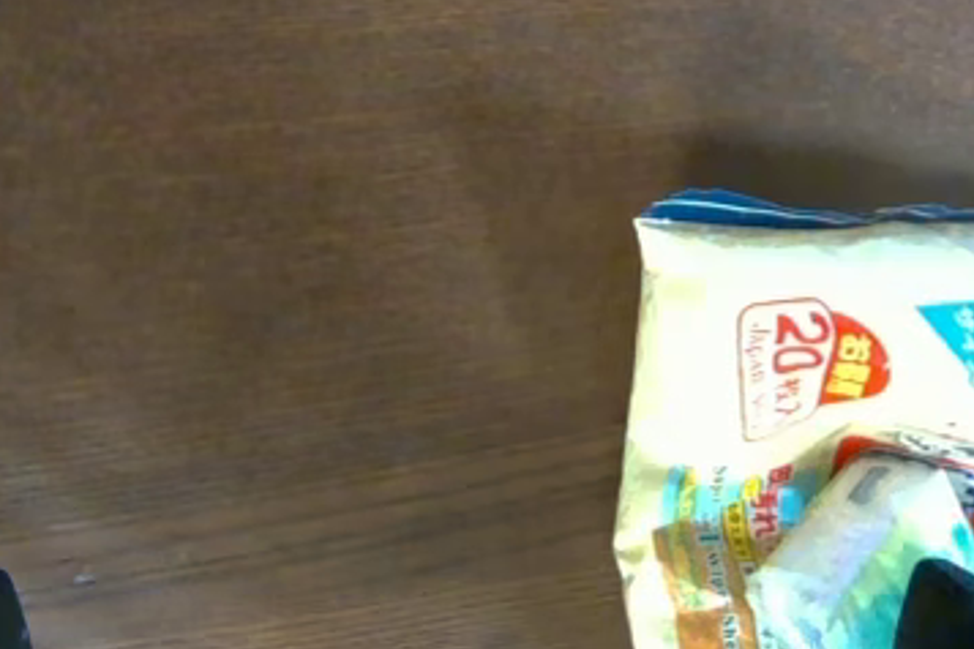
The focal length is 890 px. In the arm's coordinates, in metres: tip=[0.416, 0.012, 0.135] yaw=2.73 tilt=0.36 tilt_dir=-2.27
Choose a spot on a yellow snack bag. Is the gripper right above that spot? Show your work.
Yellow snack bag: at (836, 399)
Going straight down, the gripper lands at: (408, 365)
Gap right in the picture ≈ 0.101 m
Gap up in the picture ≈ -0.002 m
Picture right, in the arm's axes = (cos(yaw), sin(yaw)) = (cos(2.73), sin(2.73)) = (-0.916, 0.400)
Picture up, in the arm's axes = (-sin(yaw), cos(yaw)) = (-0.400, -0.916)
Move = gap right × picture right + gap up × picture up = 0.101 × (-0.916, 0.400) + (-0.002) × (-0.400, -0.916) = (-0.092, 0.042) m
New position = tip + move = (0.416, 0.012) + (-0.092, 0.042) = (0.324, 0.054) m
Length of the move = √((-0.092)² + 0.042²) = 0.101 m
Lined up (within 0.02 m)? 0.101 ≥ 0.02, so no
